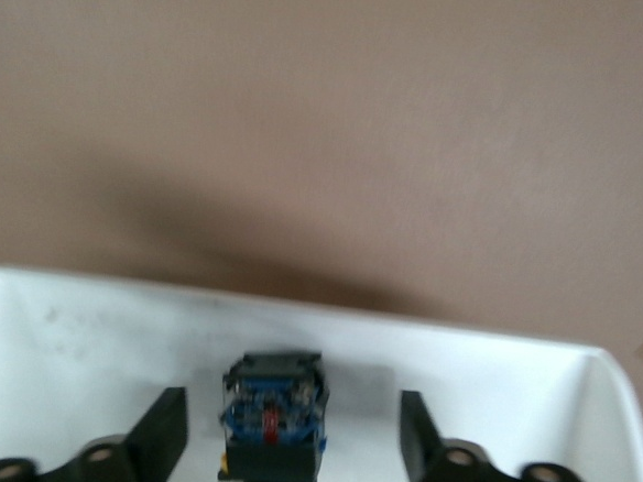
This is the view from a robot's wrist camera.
Between the spot at (512, 370) and the spot at (348, 172), the greater distance from the camera belongs to the spot at (348, 172).
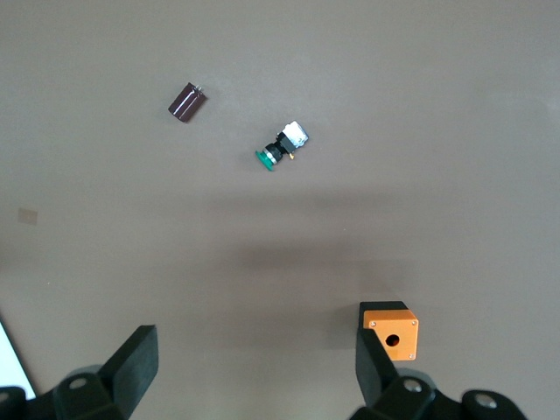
Between the spot at (254, 383) and the spot at (255, 147), the greater distance from the camera belongs to the spot at (254, 383).
